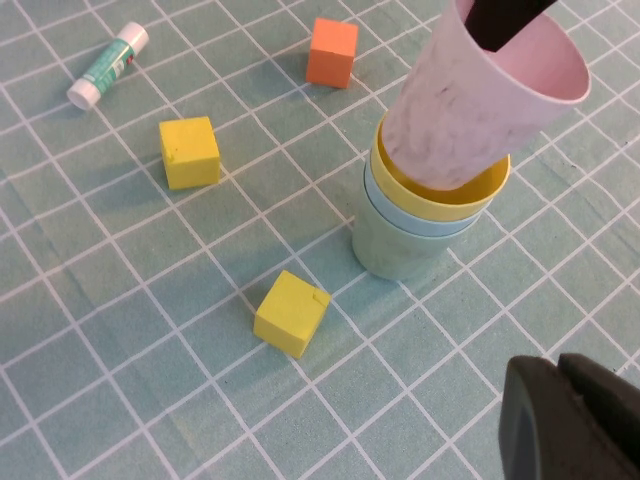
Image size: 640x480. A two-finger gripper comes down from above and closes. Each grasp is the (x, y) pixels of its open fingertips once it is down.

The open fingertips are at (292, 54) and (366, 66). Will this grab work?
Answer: Yes

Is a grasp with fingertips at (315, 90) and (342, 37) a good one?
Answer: Yes

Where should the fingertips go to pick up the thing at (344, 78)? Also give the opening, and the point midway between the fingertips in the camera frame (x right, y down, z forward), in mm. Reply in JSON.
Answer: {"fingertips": [[295, 56], [363, 69]], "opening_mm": 57, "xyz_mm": [6, -153, 507]}

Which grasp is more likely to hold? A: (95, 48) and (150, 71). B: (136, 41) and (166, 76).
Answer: A

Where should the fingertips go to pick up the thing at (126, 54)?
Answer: [[90, 61], [135, 81]]

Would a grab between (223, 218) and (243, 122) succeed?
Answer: No

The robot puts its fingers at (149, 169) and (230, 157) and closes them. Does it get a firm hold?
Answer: Yes

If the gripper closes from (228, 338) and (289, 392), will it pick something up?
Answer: No

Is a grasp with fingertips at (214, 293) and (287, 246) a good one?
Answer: No

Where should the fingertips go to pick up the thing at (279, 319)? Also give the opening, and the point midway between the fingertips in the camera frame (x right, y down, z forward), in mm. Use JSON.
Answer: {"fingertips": [[251, 299], [329, 343]], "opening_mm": 58, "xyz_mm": [-21, 48, 396]}

